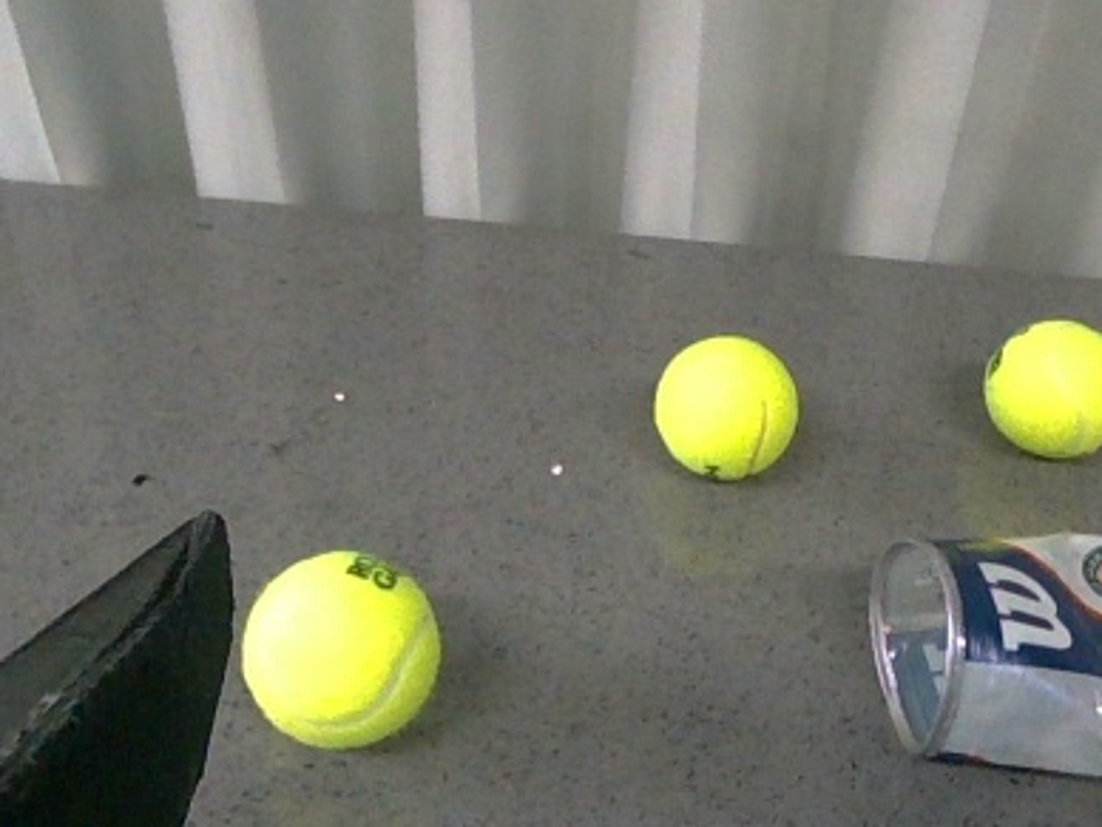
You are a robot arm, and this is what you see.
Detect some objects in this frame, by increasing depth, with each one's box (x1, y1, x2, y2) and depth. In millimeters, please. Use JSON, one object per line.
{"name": "yellow tennis ball", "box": [241, 551, 440, 750], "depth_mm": 374}
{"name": "yellow tennis ball", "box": [653, 335, 798, 480], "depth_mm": 514}

